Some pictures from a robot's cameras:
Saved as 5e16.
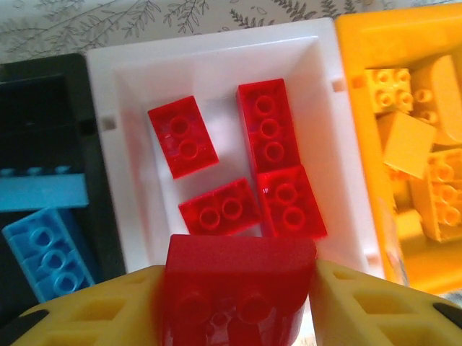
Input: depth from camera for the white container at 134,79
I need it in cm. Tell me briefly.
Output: Approximately 14.0 cm.
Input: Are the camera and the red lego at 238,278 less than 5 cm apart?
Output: No
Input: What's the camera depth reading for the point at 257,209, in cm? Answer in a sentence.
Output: Its depth is about 18.1 cm.
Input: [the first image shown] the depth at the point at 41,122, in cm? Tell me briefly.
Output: About 18.2 cm.
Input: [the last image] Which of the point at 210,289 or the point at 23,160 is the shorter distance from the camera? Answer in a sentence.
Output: That would be the point at 210,289.
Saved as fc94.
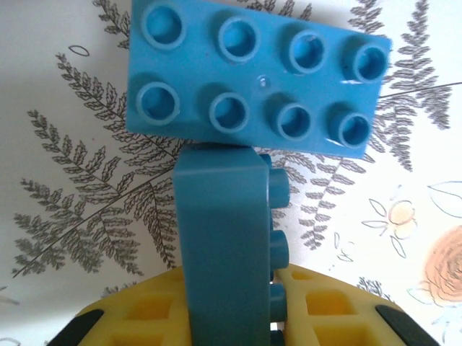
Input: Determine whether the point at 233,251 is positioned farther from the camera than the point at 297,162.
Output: No
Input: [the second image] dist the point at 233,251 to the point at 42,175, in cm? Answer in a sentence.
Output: It comes to 6.6 cm.
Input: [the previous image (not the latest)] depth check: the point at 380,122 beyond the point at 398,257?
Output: Yes
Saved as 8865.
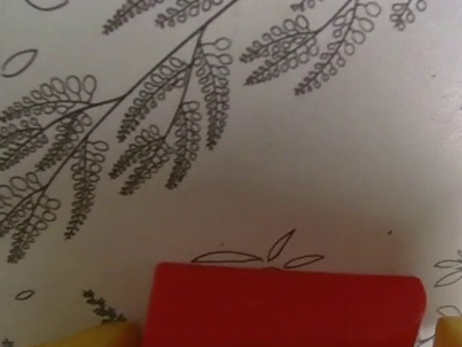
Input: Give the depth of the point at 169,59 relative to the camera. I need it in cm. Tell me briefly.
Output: Somewhere near 7.9 cm.
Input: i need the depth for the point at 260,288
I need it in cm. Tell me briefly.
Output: 8.6 cm from the camera.
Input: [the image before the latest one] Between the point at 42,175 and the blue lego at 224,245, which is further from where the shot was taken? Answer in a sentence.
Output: That's the point at 42,175.
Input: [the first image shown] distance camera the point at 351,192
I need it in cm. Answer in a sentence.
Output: I'd estimate 14.0 cm.
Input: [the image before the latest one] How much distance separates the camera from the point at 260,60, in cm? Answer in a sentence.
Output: The point at 260,60 sits about 6.1 cm away.
